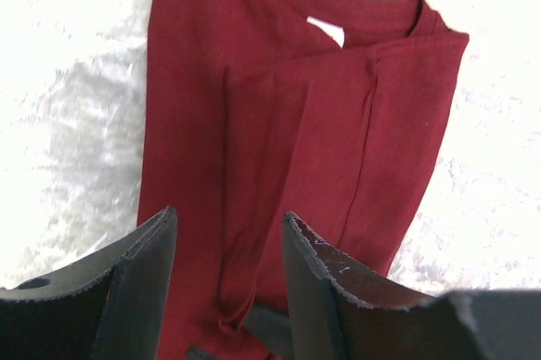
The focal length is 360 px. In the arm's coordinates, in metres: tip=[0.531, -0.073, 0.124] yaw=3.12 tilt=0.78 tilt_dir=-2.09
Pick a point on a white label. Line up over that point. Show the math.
White label: pixel (335, 32)
Spot straight below the gripper: (168, 171)
Error right in the picture ~ 0.125 m
Error up in the picture ~ 0.096 m
Picture right, in the arm's axes = (cos(yaw), sin(yaw)) = (cos(3.12), sin(3.12)) = (-1.000, 0.022)
Picture up, in the arm's axes = (-sin(yaw), cos(yaw)) = (-0.022, -1.000)
Move = error right * picture right + error up * picture up = 0.125 * (-1.000, 0.022) + 0.096 * (-0.022, -1.000) = (-0.127, -0.093) m
Target = tip + move = (0.531, -0.073) + (-0.127, -0.093) = (0.404, -0.166) m
Distance to move = sqrt((-0.127)**2 + (-0.093)**2) = 0.157 m
Already lined up (within 0.02 m)? 0.157 >= 0.02, so no
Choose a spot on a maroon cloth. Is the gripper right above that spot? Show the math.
Maroon cloth: pixel (272, 122)
Spot straight below the gripper: (168, 171)
Error right in the picture ~ 0.073 m
Error up in the picture ~ 0.032 m
Picture right, in the arm's axes = (cos(yaw), sin(yaw)) = (cos(3.12), sin(3.12)) = (-1.000, 0.022)
Picture up, in the arm's axes = (-sin(yaw), cos(yaw)) = (-0.022, -1.000)
Move = error right * picture right + error up * picture up = 0.073 * (-1.000, 0.022) + 0.032 * (-0.022, -1.000) = (-0.074, -0.030) m
Target = tip + move = (0.531, -0.073) + (-0.074, -0.030) = (0.457, -0.103) m
Distance to move = sqrt((-0.074)**2 + (-0.030)**2) = 0.080 m
Lined up (within 0.02 m)? 0.080 >= 0.02, so no
